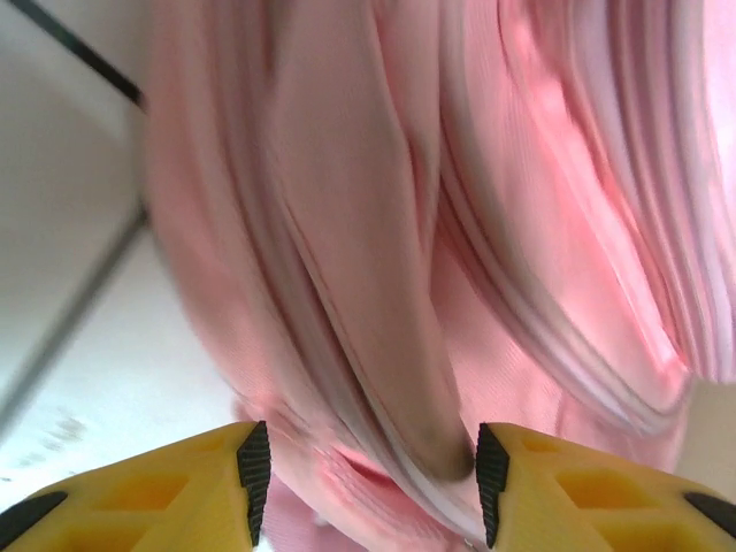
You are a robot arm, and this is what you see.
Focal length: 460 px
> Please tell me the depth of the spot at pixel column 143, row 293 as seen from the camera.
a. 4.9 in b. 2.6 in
a.
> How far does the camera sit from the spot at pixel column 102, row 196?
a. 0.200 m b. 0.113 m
b.
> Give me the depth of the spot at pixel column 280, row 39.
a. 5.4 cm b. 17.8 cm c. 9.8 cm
c.
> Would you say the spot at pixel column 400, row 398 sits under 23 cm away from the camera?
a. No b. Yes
b.
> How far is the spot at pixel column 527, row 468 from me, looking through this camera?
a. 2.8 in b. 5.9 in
a.
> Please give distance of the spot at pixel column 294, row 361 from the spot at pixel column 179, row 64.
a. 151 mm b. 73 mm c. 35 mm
b.
